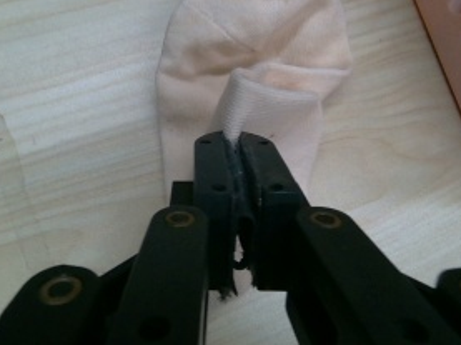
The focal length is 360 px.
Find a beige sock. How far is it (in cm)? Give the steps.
Position in the image: (257, 55)
Edges: (157, 79), (338, 83)
Size in the image = √((338 − 157)² + (83 − 79)²) = 181 px
Physical size ≈ 7.4 cm
Depth = focal length × physical size / size in the image = 360 × 7.4 / 181 = 14.7 cm
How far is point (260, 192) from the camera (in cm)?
8.2
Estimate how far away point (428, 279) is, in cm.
15.1
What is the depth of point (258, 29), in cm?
13.4
